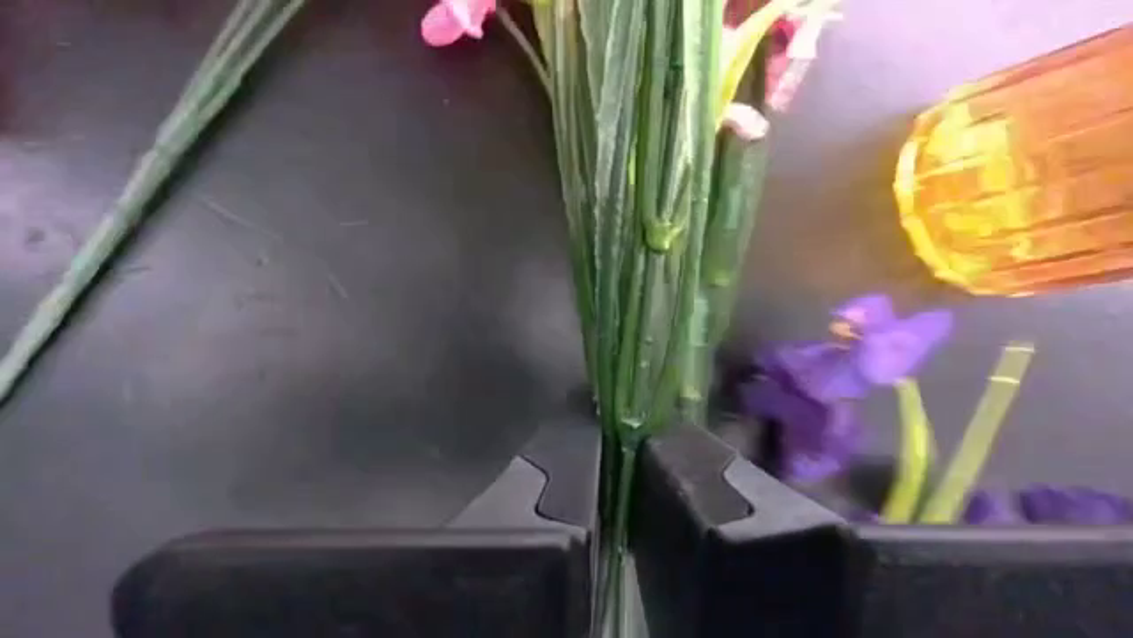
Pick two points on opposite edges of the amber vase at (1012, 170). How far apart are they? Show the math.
Actual span ~ 6.3 cm
Edge pixels: (1012, 66), (1012, 295)
Span in the image = 295 - 66 = 229 px
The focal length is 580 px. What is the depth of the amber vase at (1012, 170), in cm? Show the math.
Depth = focal length * actual span / span in the image = 580 * 6.3 / 229 = 16.0 cm
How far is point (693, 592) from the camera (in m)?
0.063
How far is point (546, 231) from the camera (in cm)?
16.7
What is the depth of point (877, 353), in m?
0.143
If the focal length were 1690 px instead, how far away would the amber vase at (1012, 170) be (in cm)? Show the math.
Depth = focal length * actual span / span in the image = 1690 * 6.3 / 229 = 46.5 cm
